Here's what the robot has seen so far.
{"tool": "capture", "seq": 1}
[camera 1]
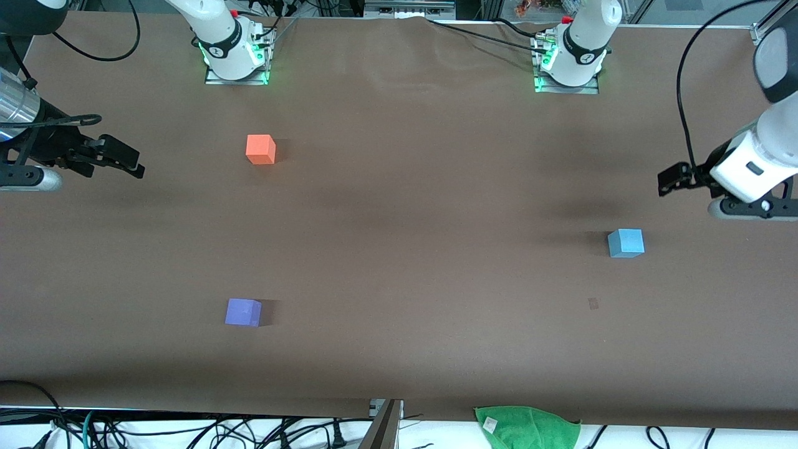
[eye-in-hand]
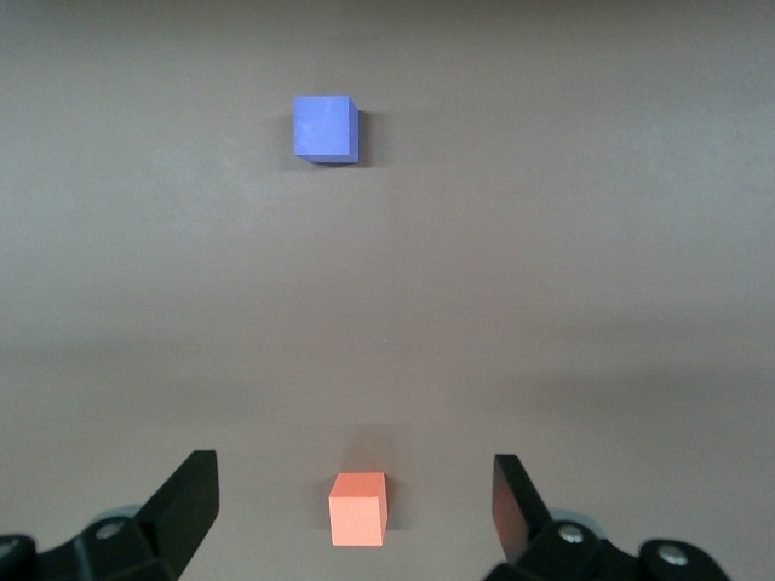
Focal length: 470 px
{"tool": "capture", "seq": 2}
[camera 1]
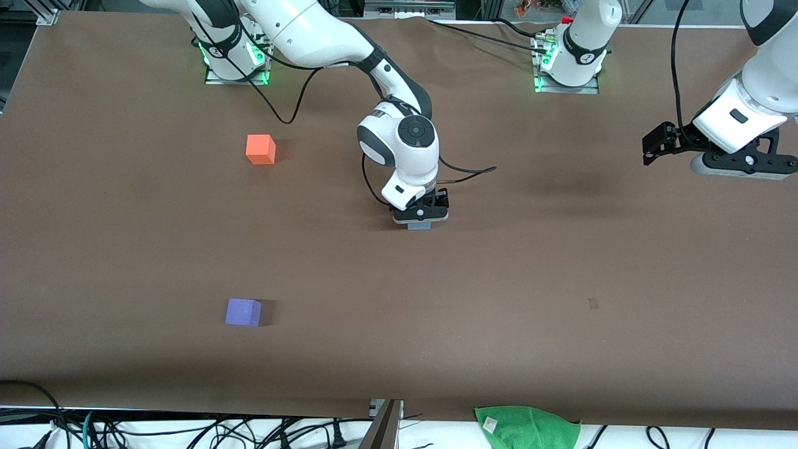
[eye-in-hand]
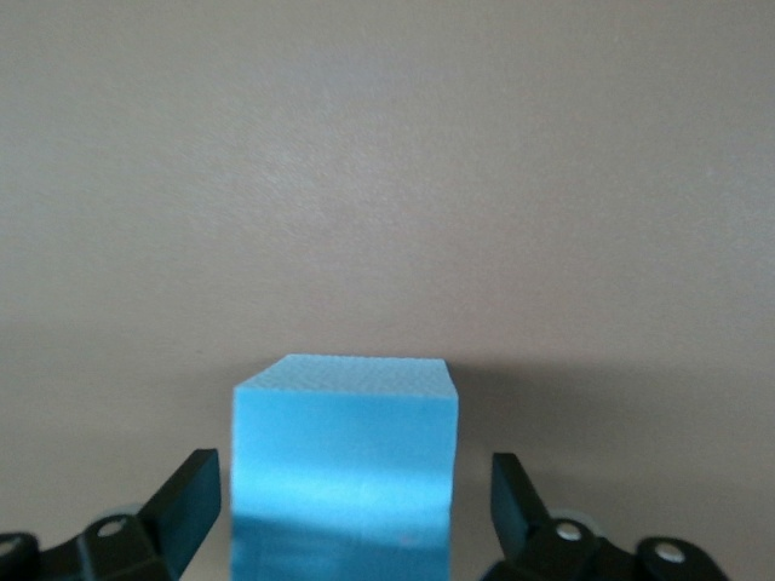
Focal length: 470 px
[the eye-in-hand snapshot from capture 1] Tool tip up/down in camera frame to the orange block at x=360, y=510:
Down
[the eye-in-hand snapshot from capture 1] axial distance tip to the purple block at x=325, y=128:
0.351 meters
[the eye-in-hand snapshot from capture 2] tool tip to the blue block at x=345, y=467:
0.042 meters
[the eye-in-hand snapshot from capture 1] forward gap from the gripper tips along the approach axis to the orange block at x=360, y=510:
0.360 meters
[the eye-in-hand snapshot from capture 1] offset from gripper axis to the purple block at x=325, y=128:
Left 0.054 meters, then up 0.192 meters
